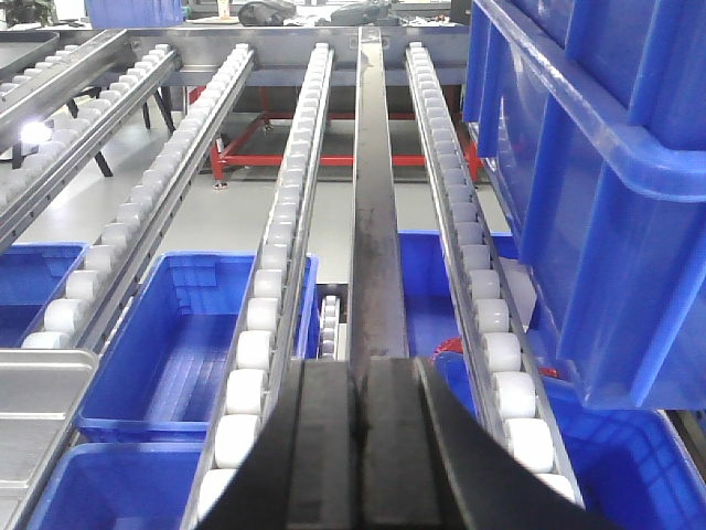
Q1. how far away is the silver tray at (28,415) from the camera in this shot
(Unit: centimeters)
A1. 33.5 cm

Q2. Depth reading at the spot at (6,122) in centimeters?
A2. 66.0 cm

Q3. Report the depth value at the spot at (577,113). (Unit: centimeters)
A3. 29.1 cm

